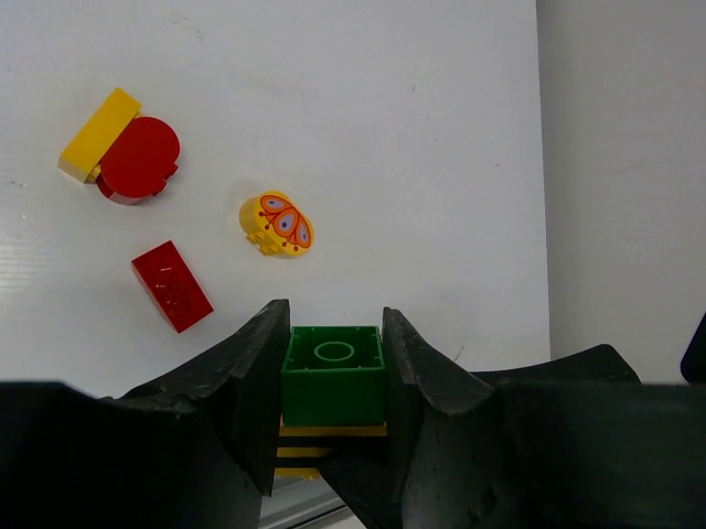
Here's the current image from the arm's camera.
Question: If the yellow lego at 82,154 were pushed straight toward the green brick at 334,364, which way would it move from the camera's view, right or left?
Answer: right

Question: To separate the yellow lego at 82,154 from the green brick at 334,364 by inserting the gripper between them, on which side of the green brick at 334,364 does it enter in the image, left or right?
Answer: left

Question: Suppose the image is rotated 180 degrees. Which of the green brick at 334,364 or the yellow lego at 82,154 would end up nearer the top edge?
Answer: the green brick

Question: If the green brick at 334,364 and the yellow lego at 82,154 were towed in a line straight toward the camera, would the green brick at 334,364 be in front?
Answer: yes

